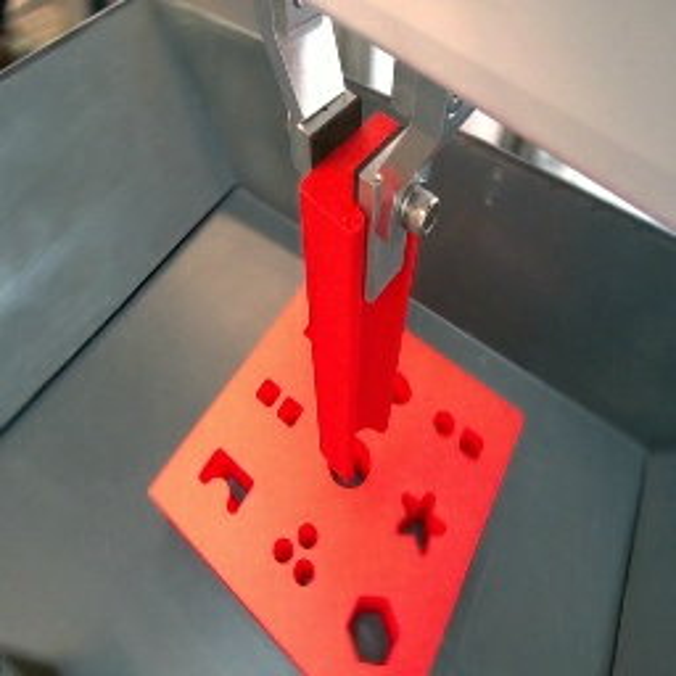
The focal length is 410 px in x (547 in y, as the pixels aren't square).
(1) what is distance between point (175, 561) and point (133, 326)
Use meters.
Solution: 0.212 m
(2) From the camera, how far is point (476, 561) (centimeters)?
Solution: 35.6 cm
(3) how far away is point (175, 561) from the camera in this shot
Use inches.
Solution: 14.0 in
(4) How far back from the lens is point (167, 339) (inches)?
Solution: 18.1 in
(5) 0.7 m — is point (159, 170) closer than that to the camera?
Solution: yes
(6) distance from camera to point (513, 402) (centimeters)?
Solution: 42.5 cm
